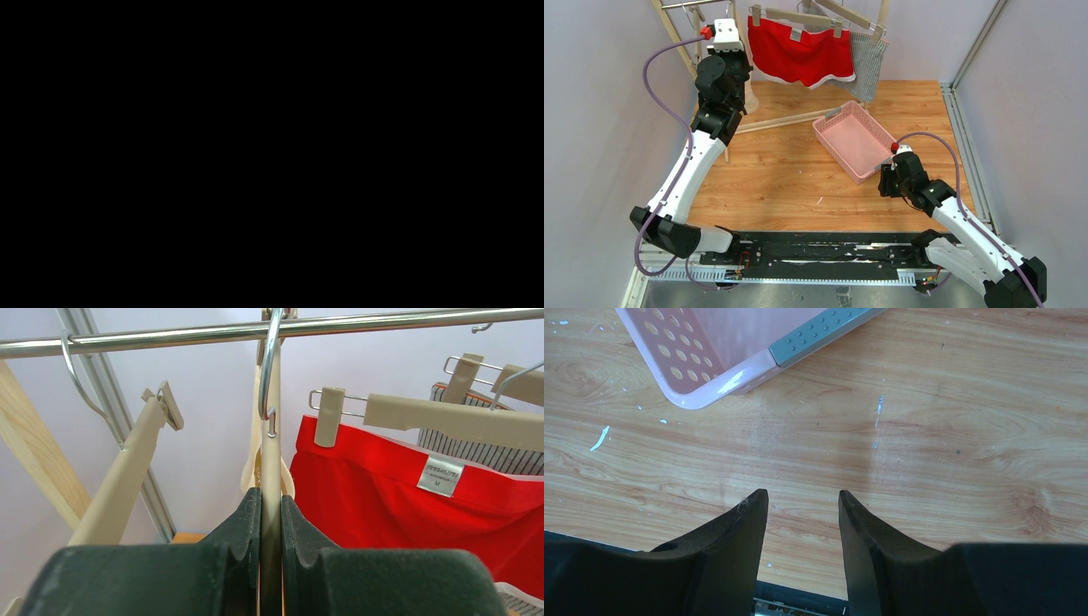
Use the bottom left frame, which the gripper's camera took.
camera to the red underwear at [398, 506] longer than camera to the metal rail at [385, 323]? Yes.
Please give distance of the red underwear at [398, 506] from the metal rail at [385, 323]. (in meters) 0.188
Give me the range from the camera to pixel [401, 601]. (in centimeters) 3.1
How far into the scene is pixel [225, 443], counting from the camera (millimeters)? 567
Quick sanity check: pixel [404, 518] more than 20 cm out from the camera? Yes.
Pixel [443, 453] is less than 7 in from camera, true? No.
